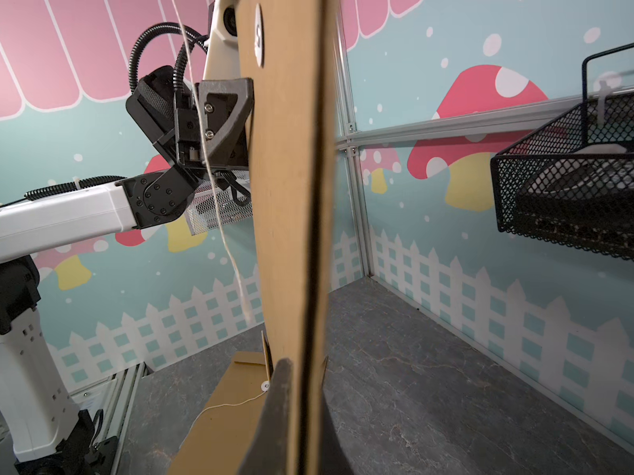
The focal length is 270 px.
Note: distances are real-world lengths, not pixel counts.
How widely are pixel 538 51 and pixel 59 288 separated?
99.6 cm

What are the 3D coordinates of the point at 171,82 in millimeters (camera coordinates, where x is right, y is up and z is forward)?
(-162, 160, 277)

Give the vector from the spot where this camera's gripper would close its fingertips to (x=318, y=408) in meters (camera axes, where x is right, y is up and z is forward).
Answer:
(0.008, 0.005, -0.023)

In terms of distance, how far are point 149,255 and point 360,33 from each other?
745mm

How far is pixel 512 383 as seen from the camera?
50.7 centimetres

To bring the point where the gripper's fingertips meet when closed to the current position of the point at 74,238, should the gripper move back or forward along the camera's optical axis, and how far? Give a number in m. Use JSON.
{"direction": "forward", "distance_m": 0.196}

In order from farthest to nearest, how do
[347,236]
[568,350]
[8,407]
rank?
[347,236] → [568,350] → [8,407]

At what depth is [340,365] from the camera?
1.961ft

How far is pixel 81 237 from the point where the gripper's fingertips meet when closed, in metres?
0.34

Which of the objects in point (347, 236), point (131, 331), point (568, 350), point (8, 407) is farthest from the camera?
point (347, 236)

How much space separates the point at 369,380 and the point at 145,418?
0.48 meters

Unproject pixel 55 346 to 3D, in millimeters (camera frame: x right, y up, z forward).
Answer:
(-647, -251, 608)

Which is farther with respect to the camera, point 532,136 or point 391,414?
point 391,414

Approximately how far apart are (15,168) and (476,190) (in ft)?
3.05

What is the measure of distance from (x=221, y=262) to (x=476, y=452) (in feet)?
2.09

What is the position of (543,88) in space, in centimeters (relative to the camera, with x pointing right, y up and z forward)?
(30.9, 19.1, 38.8)

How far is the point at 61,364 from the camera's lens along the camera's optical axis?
62.3 centimetres

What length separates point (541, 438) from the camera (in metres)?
0.43

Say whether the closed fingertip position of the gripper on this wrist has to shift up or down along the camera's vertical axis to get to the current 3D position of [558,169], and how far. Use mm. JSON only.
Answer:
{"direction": "up", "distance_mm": 103}

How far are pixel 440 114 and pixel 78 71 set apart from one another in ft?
2.46

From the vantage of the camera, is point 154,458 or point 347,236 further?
point 347,236

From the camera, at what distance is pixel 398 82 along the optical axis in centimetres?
60.4

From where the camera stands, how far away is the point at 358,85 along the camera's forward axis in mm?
722

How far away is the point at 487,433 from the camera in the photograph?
1.448ft

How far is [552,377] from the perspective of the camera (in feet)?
1.64

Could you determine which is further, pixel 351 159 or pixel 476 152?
pixel 351 159

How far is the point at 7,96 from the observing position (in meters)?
0.47
